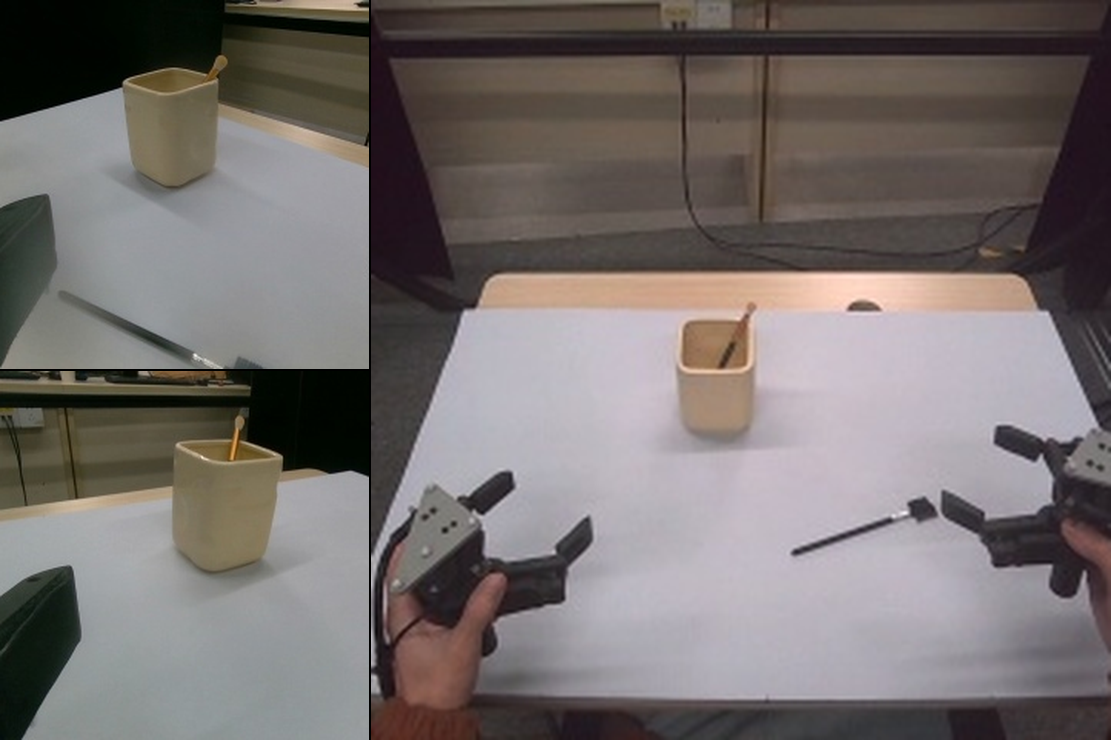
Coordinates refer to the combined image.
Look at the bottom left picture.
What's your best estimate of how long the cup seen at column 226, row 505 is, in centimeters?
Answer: 14 cm.
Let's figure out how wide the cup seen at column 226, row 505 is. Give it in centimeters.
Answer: 10 cm.
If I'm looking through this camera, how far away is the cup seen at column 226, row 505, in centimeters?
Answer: 28 cm.
